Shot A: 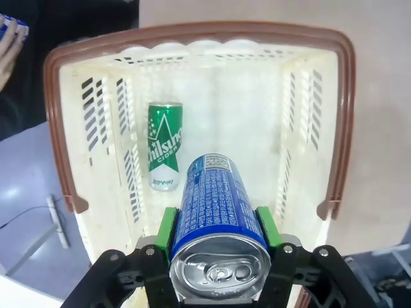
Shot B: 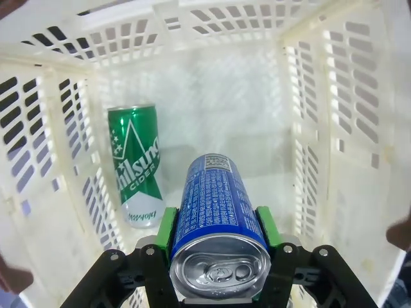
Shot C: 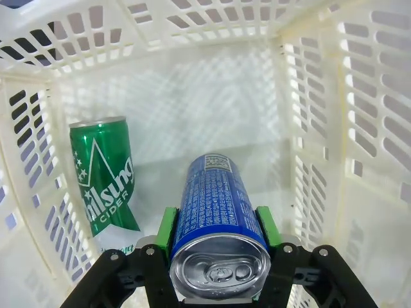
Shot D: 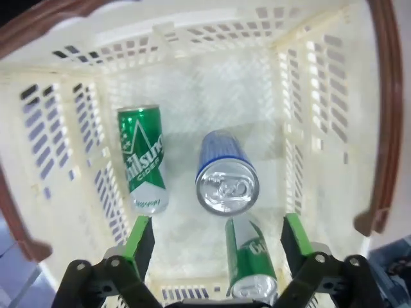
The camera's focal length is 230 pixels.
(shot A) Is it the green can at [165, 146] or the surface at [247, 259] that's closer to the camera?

The surface at [247, 259].

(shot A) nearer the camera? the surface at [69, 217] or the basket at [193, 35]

The basket at [193, 35].

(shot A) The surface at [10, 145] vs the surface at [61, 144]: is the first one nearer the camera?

Nope.

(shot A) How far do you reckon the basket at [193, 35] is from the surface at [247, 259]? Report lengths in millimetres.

140 millimetres.

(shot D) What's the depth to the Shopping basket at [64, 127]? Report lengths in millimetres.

197 millimetres.

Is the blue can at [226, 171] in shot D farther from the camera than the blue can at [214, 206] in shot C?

Yep.

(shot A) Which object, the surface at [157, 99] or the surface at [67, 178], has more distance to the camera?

The surface at [157, 99].

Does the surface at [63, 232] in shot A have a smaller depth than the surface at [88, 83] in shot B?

Nope.

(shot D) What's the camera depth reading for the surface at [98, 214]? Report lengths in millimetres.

242 millimetres.

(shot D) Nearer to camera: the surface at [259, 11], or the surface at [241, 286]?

The surface at [259, 11].

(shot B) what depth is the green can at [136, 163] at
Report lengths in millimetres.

225 millimetres.

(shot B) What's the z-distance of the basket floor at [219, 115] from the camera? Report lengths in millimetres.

263 millimetres.

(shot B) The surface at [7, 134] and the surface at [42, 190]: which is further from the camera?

The surface at [42, 190].

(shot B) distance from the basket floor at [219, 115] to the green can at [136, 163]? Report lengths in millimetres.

107 millimetres.

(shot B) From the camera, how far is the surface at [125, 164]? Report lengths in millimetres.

224 millimetres.

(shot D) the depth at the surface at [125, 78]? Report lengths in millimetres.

276 millimetres.

